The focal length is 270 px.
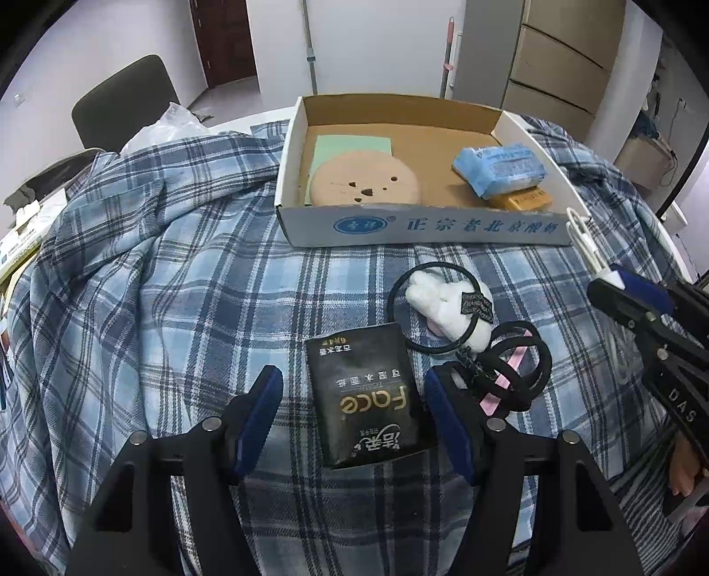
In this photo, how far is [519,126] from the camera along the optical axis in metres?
0.215

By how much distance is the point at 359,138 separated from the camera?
0.224 metres

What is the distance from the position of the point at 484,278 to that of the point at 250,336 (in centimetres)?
15.3

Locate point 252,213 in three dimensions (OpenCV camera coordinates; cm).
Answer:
(-8.0, -6.8, 19.7)

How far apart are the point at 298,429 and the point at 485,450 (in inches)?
3.63

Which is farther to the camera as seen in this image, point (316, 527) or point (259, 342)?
point (259, 342)

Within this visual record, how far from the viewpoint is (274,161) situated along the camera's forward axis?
0.727 ft

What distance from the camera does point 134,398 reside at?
0.117 m

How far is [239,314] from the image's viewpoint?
0.156m

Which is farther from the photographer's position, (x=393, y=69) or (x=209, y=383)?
(x=393, y=69)

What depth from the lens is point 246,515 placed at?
0.099 metres

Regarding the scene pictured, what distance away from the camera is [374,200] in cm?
17.5

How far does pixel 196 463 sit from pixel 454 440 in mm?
78

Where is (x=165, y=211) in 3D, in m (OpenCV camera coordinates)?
(-0.153, -0.071, 0.175)

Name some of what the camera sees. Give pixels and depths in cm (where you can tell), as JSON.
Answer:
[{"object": "black tissue pack", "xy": [366, 399], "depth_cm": 11.3}, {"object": "white plush hair tie", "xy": [448, 306]}, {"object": "blue plaid shirt", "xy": [155, 266], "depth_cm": 17.0}, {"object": "pink clip", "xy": [518, 354], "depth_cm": 13.9}]

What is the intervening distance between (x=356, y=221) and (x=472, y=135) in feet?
0.755

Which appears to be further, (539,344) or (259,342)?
(259,342)

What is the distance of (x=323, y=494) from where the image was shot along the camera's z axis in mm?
107
